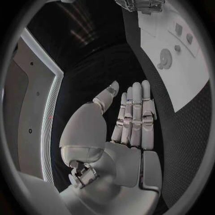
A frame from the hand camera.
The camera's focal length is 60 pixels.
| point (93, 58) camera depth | 1048 mm |
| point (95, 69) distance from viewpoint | 915 mm |
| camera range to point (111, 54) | 893 mm |
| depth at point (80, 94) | 870 mm |
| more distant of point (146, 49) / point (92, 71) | Point (92, 71) |
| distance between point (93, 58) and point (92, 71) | 339 mm |
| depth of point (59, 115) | 973 mm |
